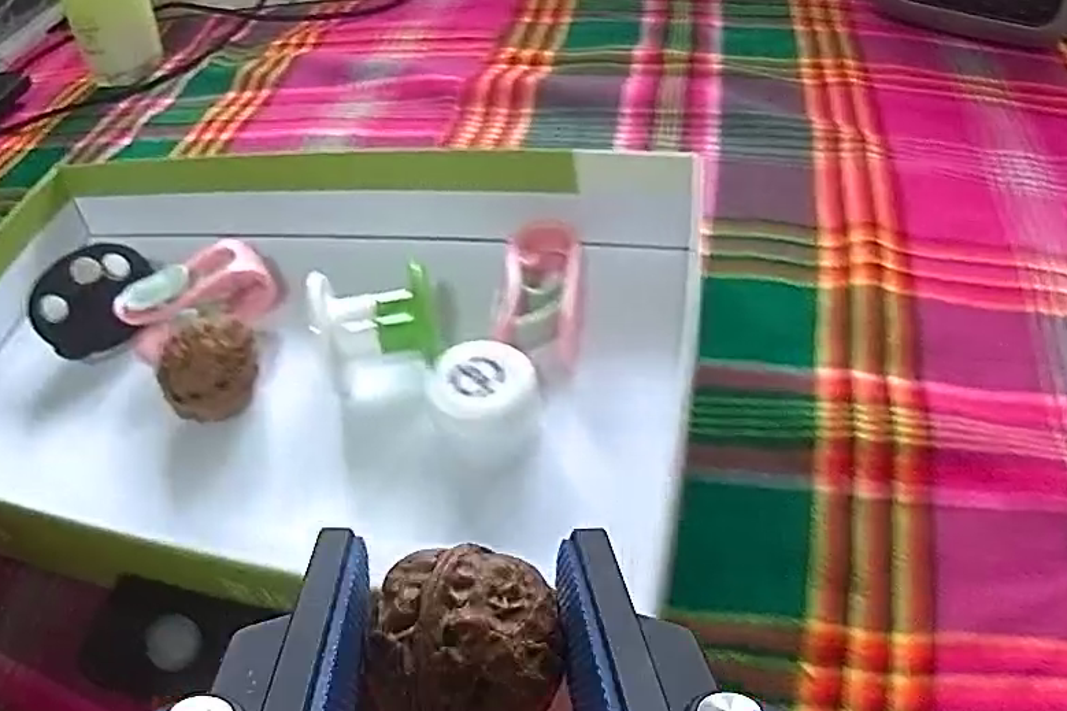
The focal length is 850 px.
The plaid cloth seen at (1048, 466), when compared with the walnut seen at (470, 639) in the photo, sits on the right.
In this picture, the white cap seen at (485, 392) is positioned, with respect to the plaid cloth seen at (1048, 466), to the left.
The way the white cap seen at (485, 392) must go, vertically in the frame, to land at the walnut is down.
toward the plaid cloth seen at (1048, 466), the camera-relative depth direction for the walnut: farther
